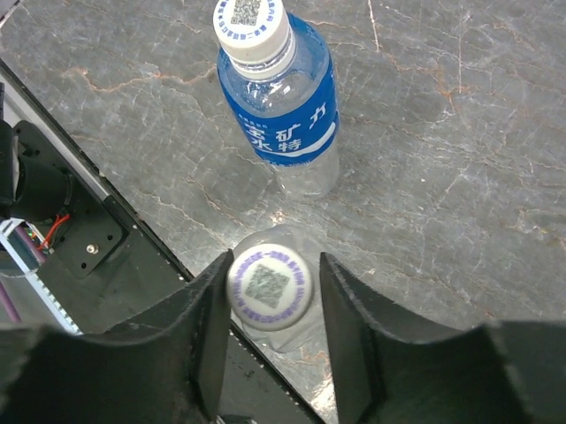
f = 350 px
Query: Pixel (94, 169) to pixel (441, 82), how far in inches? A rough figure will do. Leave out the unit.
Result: 15
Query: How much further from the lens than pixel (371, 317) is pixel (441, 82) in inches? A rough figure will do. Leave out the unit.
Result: 10
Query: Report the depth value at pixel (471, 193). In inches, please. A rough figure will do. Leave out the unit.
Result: 12
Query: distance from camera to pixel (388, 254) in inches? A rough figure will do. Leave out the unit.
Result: 12
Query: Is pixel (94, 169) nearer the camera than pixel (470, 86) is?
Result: no
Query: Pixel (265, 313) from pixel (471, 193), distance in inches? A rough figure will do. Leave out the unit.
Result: 10
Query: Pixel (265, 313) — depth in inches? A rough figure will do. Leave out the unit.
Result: 5
